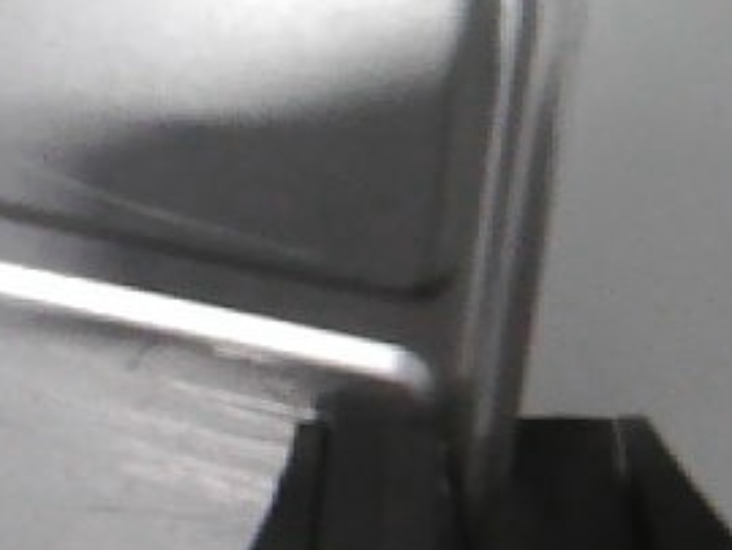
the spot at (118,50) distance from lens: 0.132 m
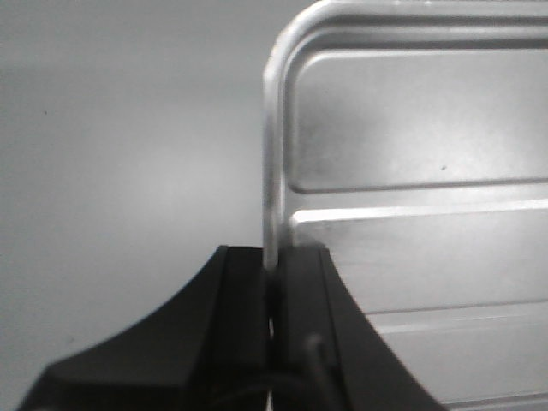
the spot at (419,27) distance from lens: 0.117 m
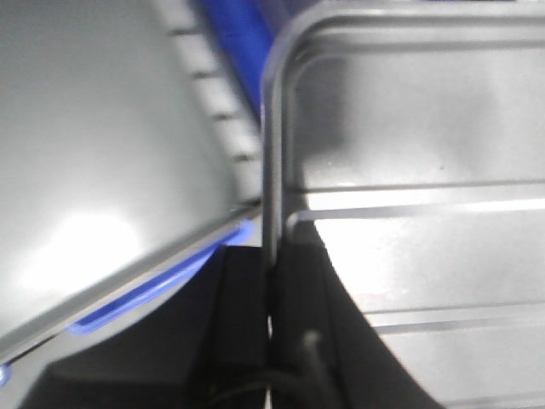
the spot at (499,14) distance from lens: 0.119 m
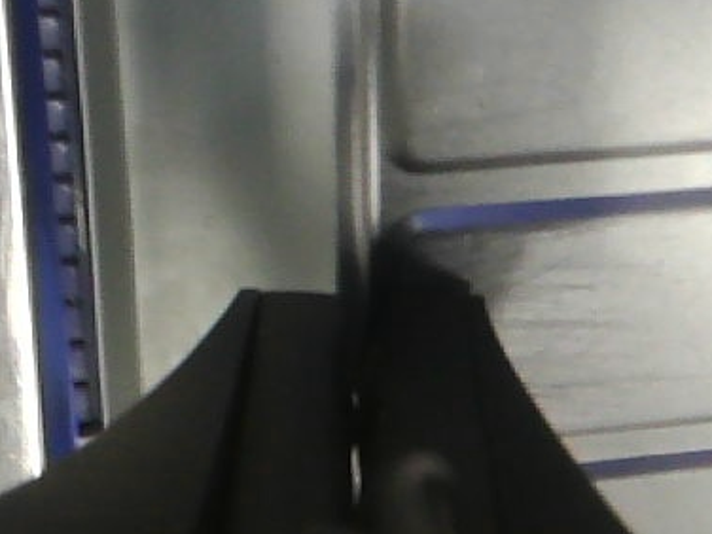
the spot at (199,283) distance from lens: 0.251 m
